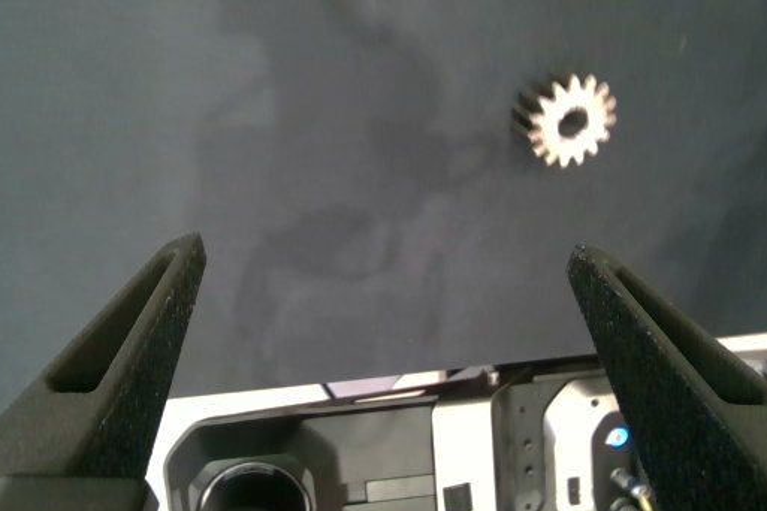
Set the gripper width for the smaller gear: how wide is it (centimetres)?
About 4.3 cm.
